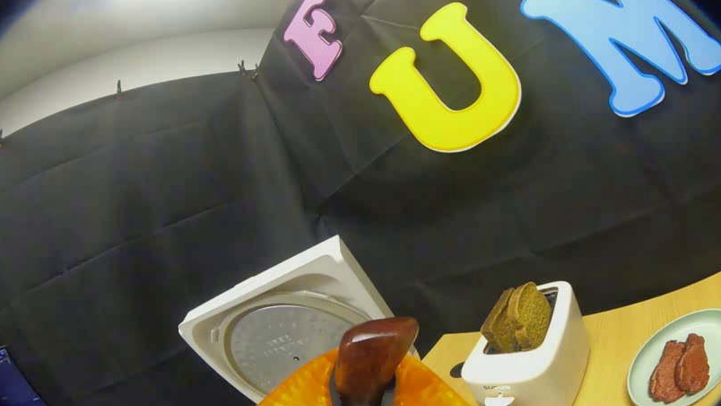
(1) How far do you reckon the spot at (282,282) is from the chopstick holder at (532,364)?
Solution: 28.6cm.
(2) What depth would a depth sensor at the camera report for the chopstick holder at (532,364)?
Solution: 23.0cm.
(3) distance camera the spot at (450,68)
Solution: 49.7cm.
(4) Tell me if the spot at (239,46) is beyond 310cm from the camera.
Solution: No.
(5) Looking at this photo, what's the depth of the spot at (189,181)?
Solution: 83.3cm.
